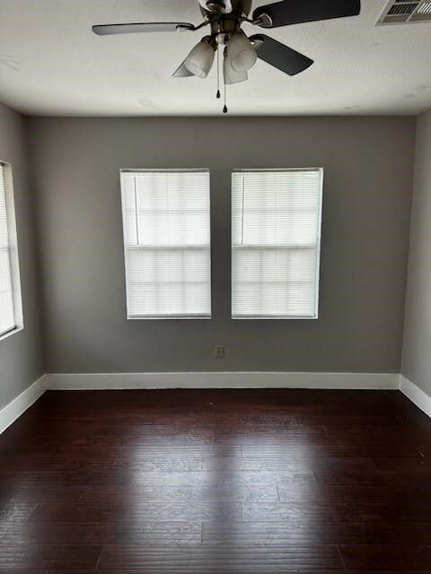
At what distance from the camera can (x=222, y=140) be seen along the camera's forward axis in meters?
3.33

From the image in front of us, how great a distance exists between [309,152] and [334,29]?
1598 millimetres

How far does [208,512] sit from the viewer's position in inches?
81.4

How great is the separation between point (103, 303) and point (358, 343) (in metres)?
2.57

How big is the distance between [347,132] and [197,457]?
3078mm

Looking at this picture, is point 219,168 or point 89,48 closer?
point 89,48

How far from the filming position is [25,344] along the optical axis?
3.28 m

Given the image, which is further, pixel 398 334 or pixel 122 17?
pixel 398 334

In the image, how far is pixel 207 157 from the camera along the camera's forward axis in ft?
11.0

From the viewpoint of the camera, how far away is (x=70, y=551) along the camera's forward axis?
183 cm

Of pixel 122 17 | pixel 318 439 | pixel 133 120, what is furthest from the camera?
pixel 133 120

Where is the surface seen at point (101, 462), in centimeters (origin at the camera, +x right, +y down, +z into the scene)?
(-80, 123, 251)

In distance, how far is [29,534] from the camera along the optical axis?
6.33ft

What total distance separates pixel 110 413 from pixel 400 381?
2819 mm

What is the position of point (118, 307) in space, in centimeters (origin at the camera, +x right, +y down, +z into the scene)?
(-96, 20, 354)

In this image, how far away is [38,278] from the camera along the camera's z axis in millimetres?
3494

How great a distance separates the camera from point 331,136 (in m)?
3.33

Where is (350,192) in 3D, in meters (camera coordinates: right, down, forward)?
(1.28, -0.90, 3.39)

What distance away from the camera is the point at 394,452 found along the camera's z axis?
2611 mm

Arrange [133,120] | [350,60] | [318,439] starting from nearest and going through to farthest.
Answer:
[350,60], [318,439], [133,120]

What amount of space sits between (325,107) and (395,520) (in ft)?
9.89

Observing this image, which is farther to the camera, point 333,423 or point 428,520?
point 333,423

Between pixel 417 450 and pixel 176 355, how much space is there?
7.17 feet
